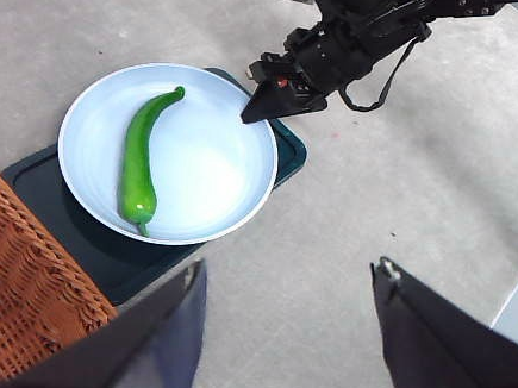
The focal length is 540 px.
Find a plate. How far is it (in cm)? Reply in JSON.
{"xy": [213, 161], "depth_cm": 55.2}
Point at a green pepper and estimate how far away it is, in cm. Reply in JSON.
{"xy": [136, 185], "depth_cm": 48.5}
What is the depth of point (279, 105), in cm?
53.3
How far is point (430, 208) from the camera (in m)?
0.597
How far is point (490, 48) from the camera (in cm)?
80.4
